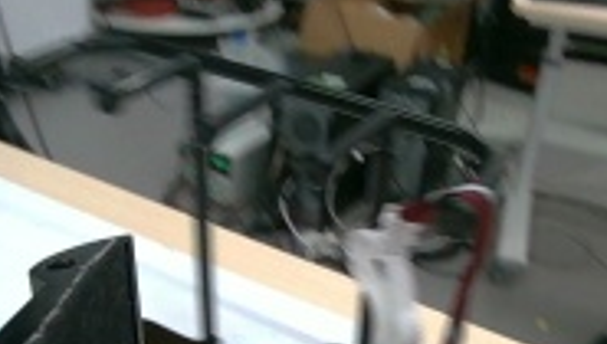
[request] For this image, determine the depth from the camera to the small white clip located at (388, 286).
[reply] Looks like 0.243 meters.
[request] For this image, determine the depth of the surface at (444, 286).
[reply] Looks like 1.664 meters.
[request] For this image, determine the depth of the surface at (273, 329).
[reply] Looks like 0.438 meters.
